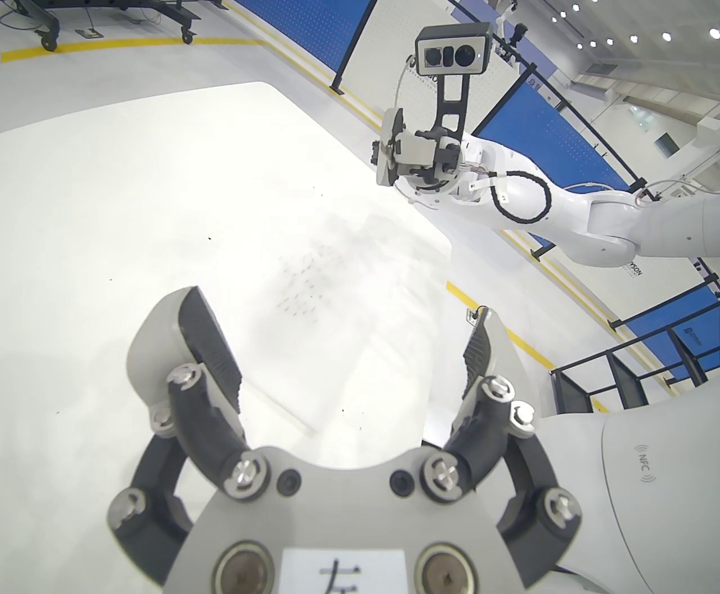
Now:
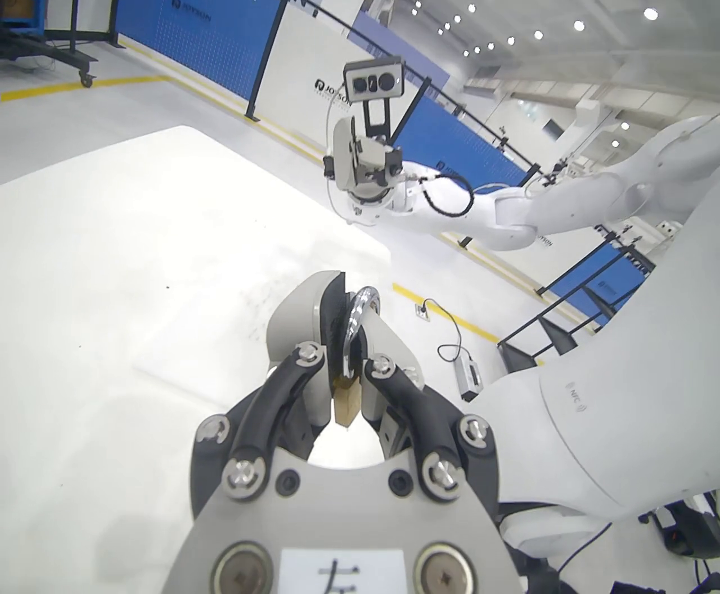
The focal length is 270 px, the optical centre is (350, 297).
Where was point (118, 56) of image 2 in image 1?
[220, 17]
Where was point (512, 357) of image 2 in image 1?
[565, 389]
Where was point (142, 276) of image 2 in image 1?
[187, 222]
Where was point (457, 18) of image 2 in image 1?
[575, 7]
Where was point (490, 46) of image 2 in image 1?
[609, 42]
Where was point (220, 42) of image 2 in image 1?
[318, 9]
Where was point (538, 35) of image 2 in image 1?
[666, 37]
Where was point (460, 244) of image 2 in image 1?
[533, 253]
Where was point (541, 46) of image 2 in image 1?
[667, 50]
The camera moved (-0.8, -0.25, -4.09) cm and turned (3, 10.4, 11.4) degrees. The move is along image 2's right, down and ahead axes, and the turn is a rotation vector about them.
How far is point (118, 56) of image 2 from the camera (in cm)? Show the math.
In image 1: (220, 17)
Lens distortion: too large to triangulate
Depth by eye ~ 227.0 cm
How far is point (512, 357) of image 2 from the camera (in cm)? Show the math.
In image 1: (565, 389)
Lens distortion: too large to triangulate
Depth by eye ~ 215.9 cm
